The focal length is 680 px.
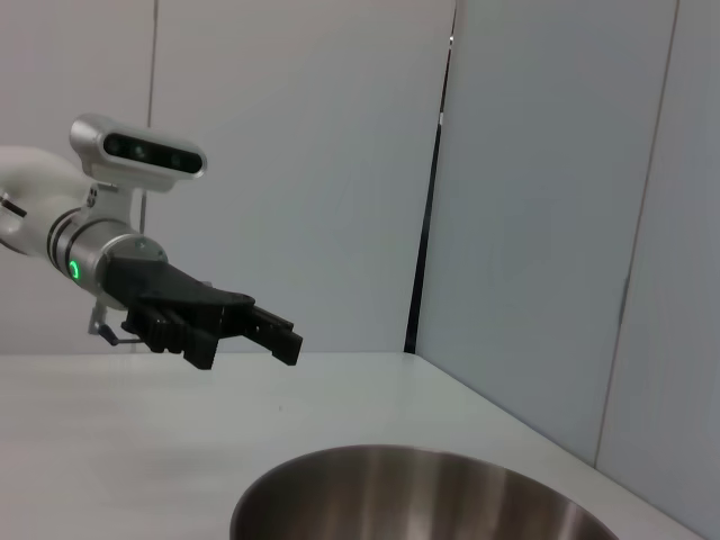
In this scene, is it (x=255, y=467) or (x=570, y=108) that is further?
(x=570, y=108)

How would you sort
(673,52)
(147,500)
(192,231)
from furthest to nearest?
(192,231) → (673,52) → (147,500)

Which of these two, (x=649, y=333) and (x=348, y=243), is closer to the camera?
(x=649, y=333)

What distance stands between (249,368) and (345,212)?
0.867 ft

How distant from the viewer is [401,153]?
1.010m

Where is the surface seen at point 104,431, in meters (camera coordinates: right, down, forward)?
(-0.257, 0.156, 0.669)

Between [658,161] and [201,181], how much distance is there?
0.552m

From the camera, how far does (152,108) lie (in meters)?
0.856

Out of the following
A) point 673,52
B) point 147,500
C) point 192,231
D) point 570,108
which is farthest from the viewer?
point 192,231

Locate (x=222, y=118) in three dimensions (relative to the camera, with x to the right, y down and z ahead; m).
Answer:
(-0.190, -0.200, 0.893)

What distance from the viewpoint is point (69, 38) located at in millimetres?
803

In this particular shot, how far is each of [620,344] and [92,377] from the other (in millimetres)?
595

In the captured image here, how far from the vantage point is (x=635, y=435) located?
2.223 ft

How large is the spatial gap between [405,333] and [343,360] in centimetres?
12.9

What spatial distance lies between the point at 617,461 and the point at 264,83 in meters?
0.625

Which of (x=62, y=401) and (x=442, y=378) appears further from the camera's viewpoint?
(x=442, y=378)

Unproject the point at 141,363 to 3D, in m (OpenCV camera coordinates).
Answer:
(-0.291, 0.118, 0.879)

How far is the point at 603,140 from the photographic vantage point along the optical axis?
2.370 ft

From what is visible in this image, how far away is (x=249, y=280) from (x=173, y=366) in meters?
0.156

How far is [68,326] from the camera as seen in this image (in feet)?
2.865

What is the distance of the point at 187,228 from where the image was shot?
90.7cm

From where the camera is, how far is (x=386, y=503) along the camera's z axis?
483 millimetres

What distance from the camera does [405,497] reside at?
48.6 centimetres
